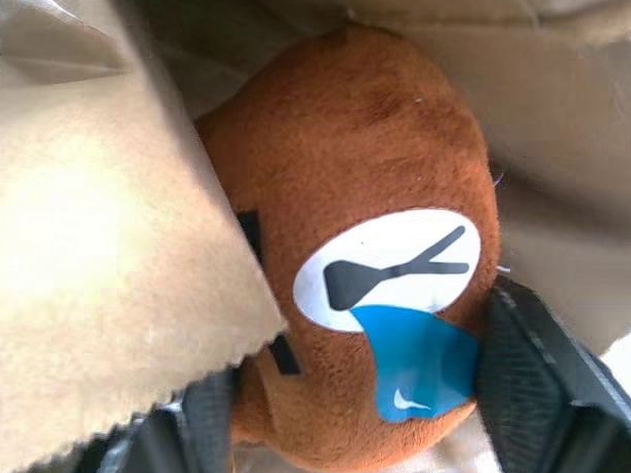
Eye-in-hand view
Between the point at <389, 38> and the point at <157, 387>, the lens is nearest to the point at <157, 387>.
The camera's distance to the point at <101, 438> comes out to 6 cm.
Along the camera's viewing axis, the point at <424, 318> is 7 cm out.
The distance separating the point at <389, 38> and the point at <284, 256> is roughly 5 cm.
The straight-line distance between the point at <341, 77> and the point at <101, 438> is 7 cm.
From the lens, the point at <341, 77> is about 8 cm away.
